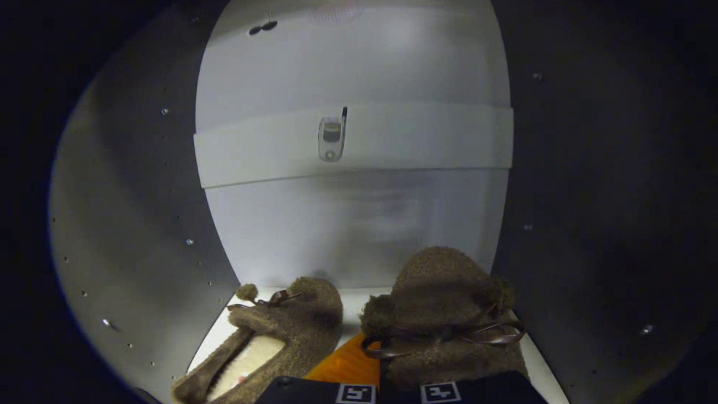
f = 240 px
From the viewpoint of this photo, the spot at [469, 173] is 21 centimetres away.
From the viewpoint of this photo, the spot at [377, 125] is 20 centimetres away.
From the viewpoint of this photo, the spot at [571, 168] is 11 centimetres away.
From the viewpoint of this photo, the spot at [535, 119] is 15 centimetres away.
From the viewpoint of this photo, the spot at [581, 262] is 10 centimetres away.
